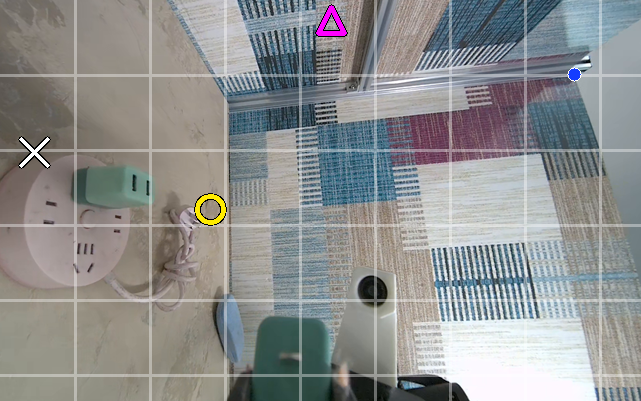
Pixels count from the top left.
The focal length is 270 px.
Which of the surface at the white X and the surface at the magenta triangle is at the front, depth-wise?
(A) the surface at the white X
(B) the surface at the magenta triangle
A
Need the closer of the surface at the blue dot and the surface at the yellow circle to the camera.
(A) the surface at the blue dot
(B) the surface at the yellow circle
B
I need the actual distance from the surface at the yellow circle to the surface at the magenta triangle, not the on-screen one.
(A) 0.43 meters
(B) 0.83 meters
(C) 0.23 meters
A
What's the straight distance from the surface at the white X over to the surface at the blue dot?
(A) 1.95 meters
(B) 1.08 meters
B
